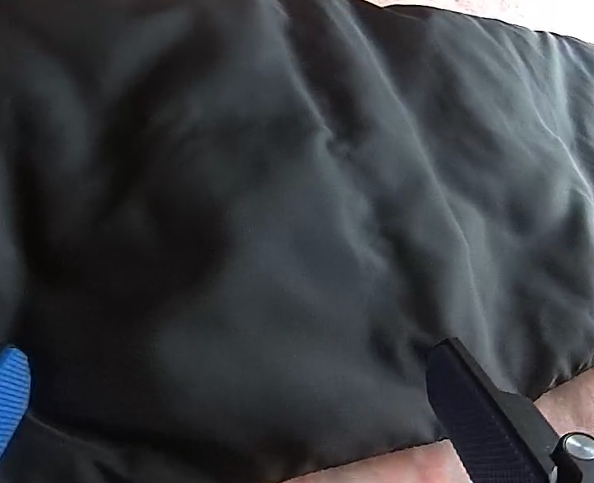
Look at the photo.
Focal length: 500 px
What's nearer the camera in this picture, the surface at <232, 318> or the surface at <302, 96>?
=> The surface at <232, 318>
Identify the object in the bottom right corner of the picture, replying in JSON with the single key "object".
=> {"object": "black gripper finger"}
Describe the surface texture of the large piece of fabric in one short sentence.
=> It is smooth and slightly shiny, with soft creases and puckers.
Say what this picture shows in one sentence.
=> A close-up view of a black, padded-looking fabric item lying on a pale pinkish surface, with a blue gripper finger at the left edge and a black one at the lower right.
